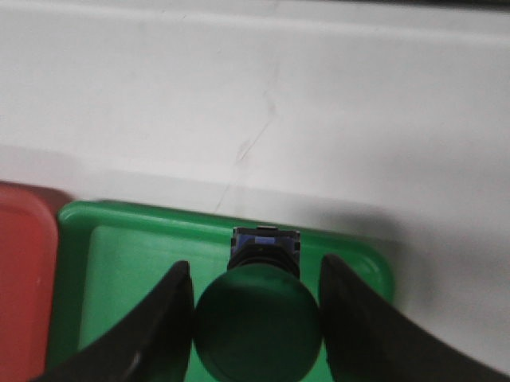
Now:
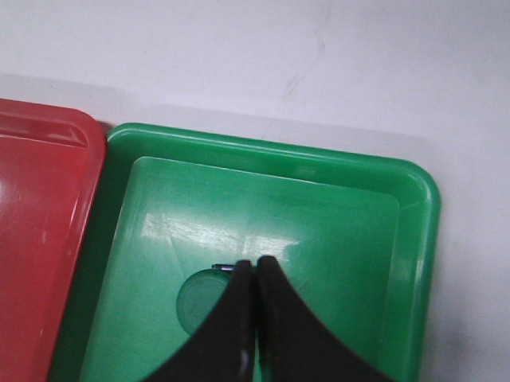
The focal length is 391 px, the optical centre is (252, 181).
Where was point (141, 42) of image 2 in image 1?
[86, 101]
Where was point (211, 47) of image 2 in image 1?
[159, 106]
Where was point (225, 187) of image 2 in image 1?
[182, 257]
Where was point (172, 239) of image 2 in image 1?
hidden
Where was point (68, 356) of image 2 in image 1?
out of view
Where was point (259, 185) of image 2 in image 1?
[216, 255]
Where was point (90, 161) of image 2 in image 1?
[42, 246]
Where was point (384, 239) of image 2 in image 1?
hidden
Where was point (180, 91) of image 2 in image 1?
[131, 155]
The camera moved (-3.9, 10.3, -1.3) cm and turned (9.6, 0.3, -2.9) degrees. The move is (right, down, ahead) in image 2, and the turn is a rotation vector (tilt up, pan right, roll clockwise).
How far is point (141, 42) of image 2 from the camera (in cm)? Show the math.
Same point in image 1: (86, 101)
Lens distortion: small
Without the rotation = (86, 101) rotated by (-9.6, -0.3, 2.9) degrees = (90, 159)
Disparity in y = 159 - 42 = 117 px
Pixels from centre = 159 - 181 = -22 px
Depth = (focal length · move down - pixels from centre · move ahead) / disparity = (391 · 10.3 - (-22) · (-1.3)) / 117 = (4027.3 - 28.6) / 117 = 3998.7 / 117 = 34.2 cm
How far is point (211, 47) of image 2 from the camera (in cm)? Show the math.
Same point in image 1: (159, 106)
Lens distortion: small
Without the rotation = (159, 106) rotated by (-9.6, -0.3, 2.9) degrees = (161, 168)
Disparity in y = 168 - 47 = 121 px
Pixels from centre = 168 - 181 = -13 px
Depth = (focal length · move down - pixels from centre · move ahead) / disparity = (391 · 10.3 - (-13) · (-1.3)) / 121 = (4027.3 - 16.9) / 121 = 4010.4 / 121 = 33.1 cm
